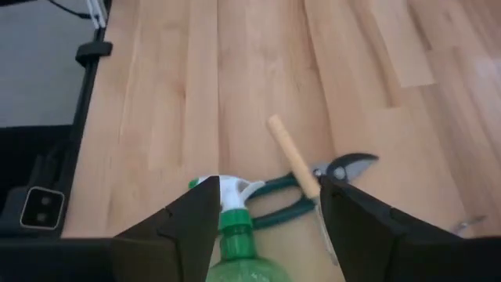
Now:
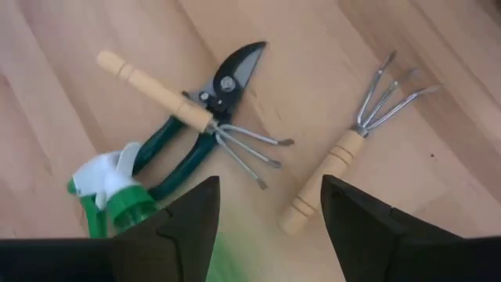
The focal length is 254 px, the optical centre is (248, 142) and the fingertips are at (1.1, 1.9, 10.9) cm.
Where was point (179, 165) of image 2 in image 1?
[277, 212]
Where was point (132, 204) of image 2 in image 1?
[240, 223]
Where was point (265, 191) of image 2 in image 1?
[334, 267]
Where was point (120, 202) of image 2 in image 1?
[232, 217]
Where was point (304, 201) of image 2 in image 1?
out of view
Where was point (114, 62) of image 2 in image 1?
[278, 125]
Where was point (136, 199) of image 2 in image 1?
[244, 221]
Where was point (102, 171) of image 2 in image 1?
[227, 188]
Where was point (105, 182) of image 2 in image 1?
[226, 196]
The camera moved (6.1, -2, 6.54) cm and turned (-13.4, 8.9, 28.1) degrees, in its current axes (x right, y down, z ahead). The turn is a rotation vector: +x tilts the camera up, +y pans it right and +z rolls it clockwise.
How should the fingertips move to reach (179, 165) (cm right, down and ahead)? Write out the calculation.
Match in image 1: (277, 212)
Lens distortion: small
With the camera's turn undone = (277, 212) rotated by (13.4, -8.9, -28.1) degrees = (253, 141)
Disparity in x = 253 - 179 = 74 px
Pixels from centre = 253 - 248 = 5 px
Depth = (focal length · move right - pixels from centre · move ahead) / disparity = (254 · 6.1 - 5 · 6.54) / 74 = (1549.4 - 32.7) / 74 = 1516.7 / 74 = 20.5 cm
Right of the camera = (x - centre x) · depth / focal length = (179 - 248) · 20.5 / 254 = -5.6 cm
Down from the camera = (y - centre y) · depth / focal length = (165 - 142) · 20.5 / 254 = 1.9 cm
From the fingertips = (right, down, depth) - fingertips = (-5.6, 1.9, 20.5) - (1.1, 1.9, 10.9) = (-6.7, 0.0, 9.6) cm
Between the fingers? no
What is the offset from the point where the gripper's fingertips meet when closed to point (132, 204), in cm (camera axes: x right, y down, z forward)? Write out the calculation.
Match in image 1: (240, 223)
Lens distortion: small
With the camera's turn undone = (240, 223) rotated by (13.4, -8.9, -28.1) degrees = (227, 167)
Disparity in x = 227 - 132 = 95 px
Pixels from centre = 227 - 248 = -21 px
Depth = (focal length · move right - pixels from centre · move ahead) / disparity = (254 · 6.1 - (-21) · 6.54) / 95 = (1549.4 - (-137.34)) / 95 = 1686.74 / 95 = 17.8 cm
Right of the camera = (x - centre x) · depth / focal length = (132 - 248) · 17.8 / 254 = -8.1 cm
Down from the camera = (y - centre y) · depth / focal length = (204 - 142) · 17.8 / 254 = 4.3 cm
From the fingertips = (right, down, depth) - fingertips = (-8.1, 4.3, 17.8) - (1.1, 1.9, 10.9) = (-9.2, 2.4, 6.9) cm
Between the fingers? no
